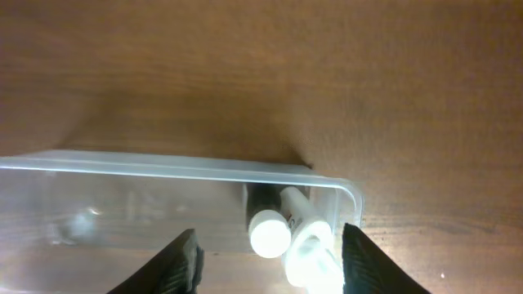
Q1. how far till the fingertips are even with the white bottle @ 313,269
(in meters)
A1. 0.069 meters

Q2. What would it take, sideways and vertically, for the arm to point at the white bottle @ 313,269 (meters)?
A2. right: 0.040 meters, then down: 0.094 meters

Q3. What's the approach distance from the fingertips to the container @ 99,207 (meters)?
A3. 0.167 meters

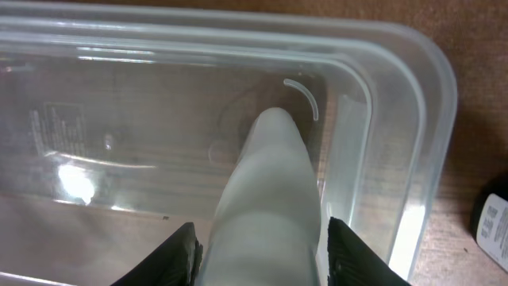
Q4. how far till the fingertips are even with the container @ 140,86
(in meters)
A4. 0.099 meters

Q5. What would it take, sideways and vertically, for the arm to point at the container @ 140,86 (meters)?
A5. left: 0.075 meters, then up: 0.033 meters

